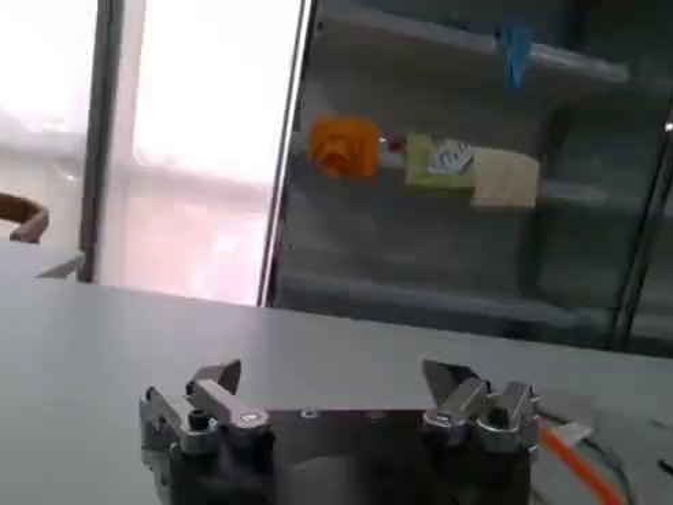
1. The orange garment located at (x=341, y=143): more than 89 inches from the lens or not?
Nope.
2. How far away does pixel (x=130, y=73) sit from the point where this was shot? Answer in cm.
162.8 centimeters.
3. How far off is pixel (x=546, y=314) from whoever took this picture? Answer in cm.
133.4 centimeters.
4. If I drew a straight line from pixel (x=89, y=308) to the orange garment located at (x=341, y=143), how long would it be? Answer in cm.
76.3 centimeters.
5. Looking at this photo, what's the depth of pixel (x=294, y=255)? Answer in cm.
143.2 centimeters.
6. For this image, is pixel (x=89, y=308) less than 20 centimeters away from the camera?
Nope.
